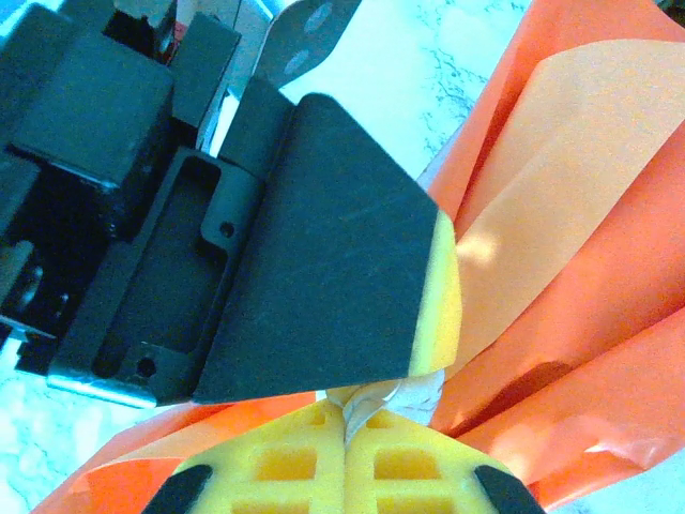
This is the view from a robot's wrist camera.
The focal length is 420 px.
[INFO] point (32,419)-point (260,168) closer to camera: Point (260,168).
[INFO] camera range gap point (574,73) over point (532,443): 0.9 in.
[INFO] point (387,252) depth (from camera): 3.0 in.
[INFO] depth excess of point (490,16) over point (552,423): 5.0 in.
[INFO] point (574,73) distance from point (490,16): 5.1 in.
